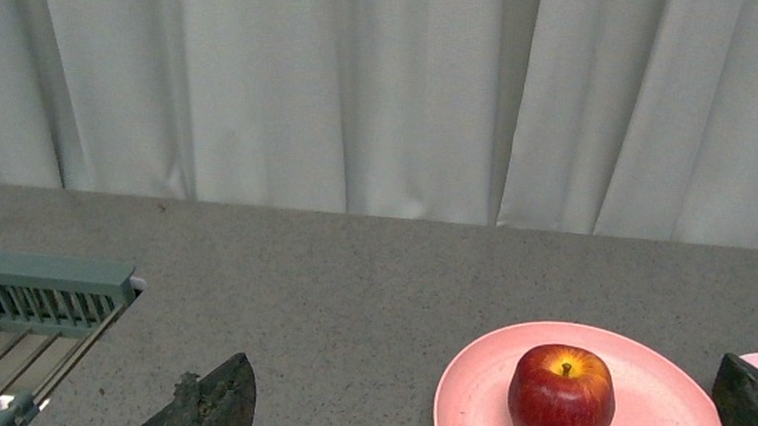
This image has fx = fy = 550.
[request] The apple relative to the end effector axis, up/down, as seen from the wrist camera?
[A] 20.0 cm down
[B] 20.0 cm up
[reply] A
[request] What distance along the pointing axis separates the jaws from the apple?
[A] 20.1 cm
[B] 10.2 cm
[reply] A
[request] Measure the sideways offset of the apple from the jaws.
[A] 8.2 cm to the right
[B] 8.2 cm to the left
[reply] A
